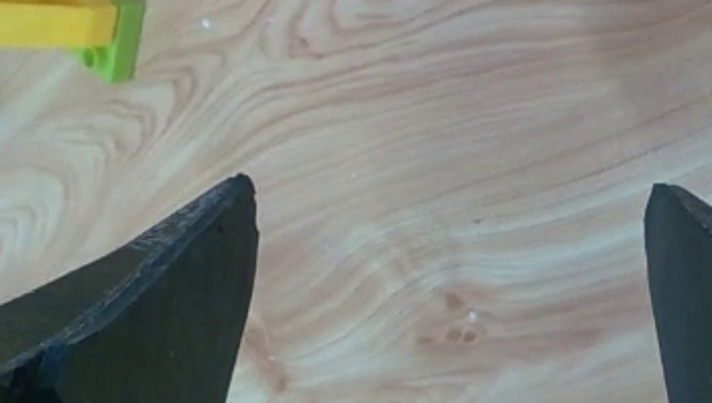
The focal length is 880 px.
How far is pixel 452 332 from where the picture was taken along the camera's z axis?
268mm

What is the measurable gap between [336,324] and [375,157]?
62mm

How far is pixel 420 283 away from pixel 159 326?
173mm

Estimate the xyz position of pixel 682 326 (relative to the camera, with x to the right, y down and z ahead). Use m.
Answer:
(0.046, 0.018, 0.122)

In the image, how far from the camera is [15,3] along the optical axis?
0.294 meters

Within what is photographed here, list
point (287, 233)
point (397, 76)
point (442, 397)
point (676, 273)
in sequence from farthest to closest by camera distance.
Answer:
1. point (287, 233)
2. point (442, 397)
3. point (397, 76)
4. point (676, 273)

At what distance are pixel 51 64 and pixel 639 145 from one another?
0.254 metres

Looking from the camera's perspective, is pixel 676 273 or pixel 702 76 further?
pixel 702 76

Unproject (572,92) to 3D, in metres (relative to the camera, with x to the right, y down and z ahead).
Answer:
(0.056, -0.028, 0.222)

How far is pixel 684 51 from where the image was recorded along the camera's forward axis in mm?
200

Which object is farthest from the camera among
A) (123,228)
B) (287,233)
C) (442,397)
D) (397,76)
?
(123,228)

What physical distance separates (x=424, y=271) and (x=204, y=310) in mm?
152

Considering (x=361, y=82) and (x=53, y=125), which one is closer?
(x=361, y=82)

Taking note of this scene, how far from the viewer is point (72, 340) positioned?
0.284 ft

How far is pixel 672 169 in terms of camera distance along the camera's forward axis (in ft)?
0.688

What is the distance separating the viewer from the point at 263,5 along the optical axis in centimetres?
28.6

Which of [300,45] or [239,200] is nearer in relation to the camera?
[239,200]

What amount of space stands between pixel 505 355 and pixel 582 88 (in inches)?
3.28

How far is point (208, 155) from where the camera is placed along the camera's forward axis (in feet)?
1.054

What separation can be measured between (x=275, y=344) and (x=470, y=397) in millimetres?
82

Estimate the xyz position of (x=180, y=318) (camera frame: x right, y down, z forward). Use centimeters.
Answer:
(-2.1, 1.4, 11.2)

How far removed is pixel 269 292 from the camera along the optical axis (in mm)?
318

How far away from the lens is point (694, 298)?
11.7cm
